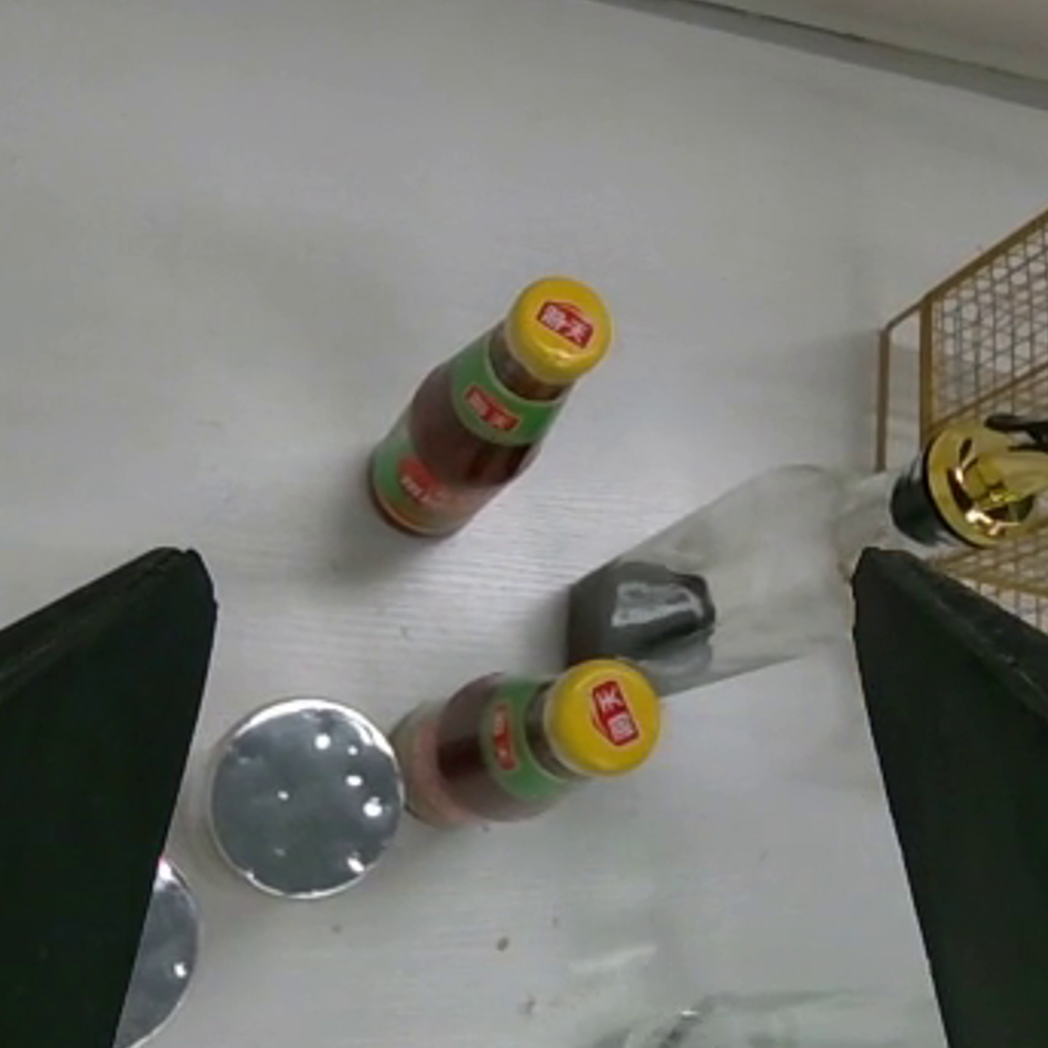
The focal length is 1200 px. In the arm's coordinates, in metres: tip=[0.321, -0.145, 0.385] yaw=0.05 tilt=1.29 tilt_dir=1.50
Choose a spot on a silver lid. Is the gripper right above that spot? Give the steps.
Silver lid: pixel (307, 792)
Where the gripper would land: (277, 770)
Offset right in the image ≈ 0.009 m
Offset up in the image ≈ -0.005 m
Image right, in the arm's axes = (cos(yaw), sin(yaw)) = (cos(0.05), sin(0.05)) = (0.999, 0.050)
Image up, in the arm's axes = (-sin(yaw), cos(yaw)) = (-0.050, 0.999)
Move = offset right * image right + offset up * image up = 0.009 * (0.999, 0.050) + (-0.005) * (-0.050, 0.999) = (0.009, -0.005) m
Target = tip + move = (0.321, -0.145) + (0.009, -0.005) = (0.330, -0.150) m
Length of the move = sqrt(0.009^2 + (-0.005)^2) = 0.010 m
Lined up (within 0.02 m)? 0.010 < 0.02, so yes
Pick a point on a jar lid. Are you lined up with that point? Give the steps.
Jar lid: pixel (557, 322)
Where the gripper would land: (277, 770)
Offset right in the image ≈ 0.070 m
Offset up in the image ≈ 0.136 m
Image right, in the arm's axes = (cos(yaw), sin(yaw)) = (cos(0.05), sin(0.05)) = (0.999, 0.050)
Image up, in the arm's axes = (-sin(yaw), cos(yaw)) = (-0.050, 0.999)
Move = offset right * image right + offset up * image up = 0.070 * (0.999, 0.050) + 0.136 * (-0.050, 0.999) = (0.063, 0.139) m
Target = tip + move = (0.321, -0.145) + (0.063, 0.139) = (0.384, -0.006) m
Length of the move = sqrt(0.063^2 + 0.139^2) = 0.153 m
Lined up (within 0.02 m)? 0.153 >= 0.02, so no
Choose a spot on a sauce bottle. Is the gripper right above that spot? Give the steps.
Sauce bottle: pixel (462, 441)
Where the gripper would land: (277, 770)
Offset right in the image ≈ 0.060 m
Offset up in the image ≈ 0.122 m
Image right, in the arm's axes = (cos(yaw), sin(yaw)) = (cos(0.05), sin(0.05)) = (0.999, 0.050)
Image up, in the arm's axes = (-sin(yaw), cos(yaw)) = (-0.050, 0.999)
Move = offset right * image right + offset up * image up = 0.060 * (0.999, 0.050) + 0.122 * (-0.050, 0.999) = (0.054, 0.125) m
Target = tip + move = (0.321, -0.145) + (0.054, 0.125) = (0.375, -0.020) m
Length of the move = sqrt(0.054^2 + 0.125^2) = 0.136 m
Lined up (within 0.02 m)? 0.136 >= 0.02, so no
